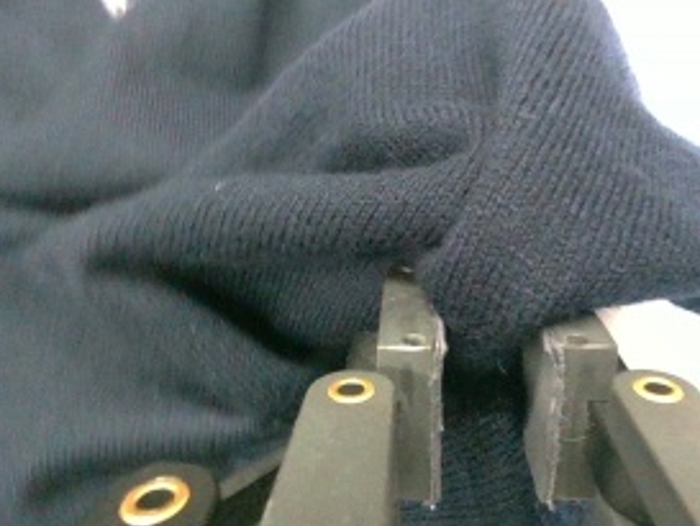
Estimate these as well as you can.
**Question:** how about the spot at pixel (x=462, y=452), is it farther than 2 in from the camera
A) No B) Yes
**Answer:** B

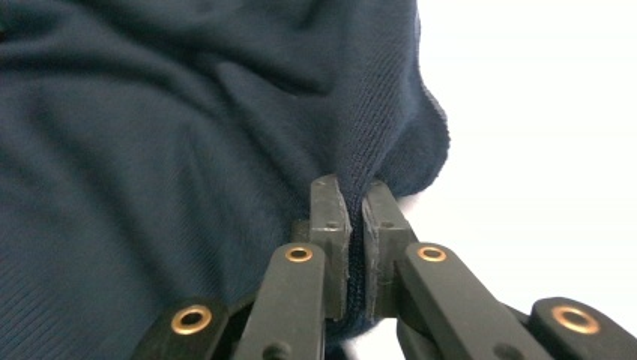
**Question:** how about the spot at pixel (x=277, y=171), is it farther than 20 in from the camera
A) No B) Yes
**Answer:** A

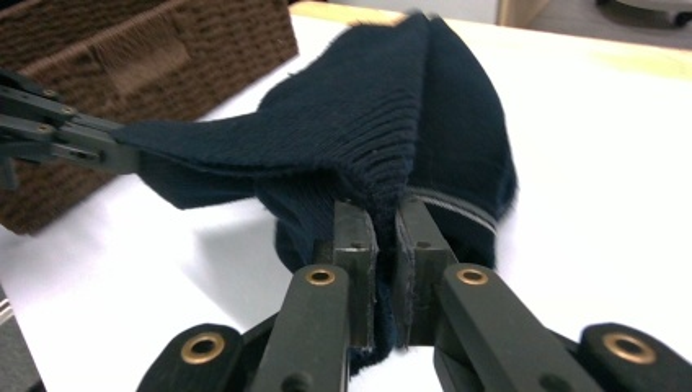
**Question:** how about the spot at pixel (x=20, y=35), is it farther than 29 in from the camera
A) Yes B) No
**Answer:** B

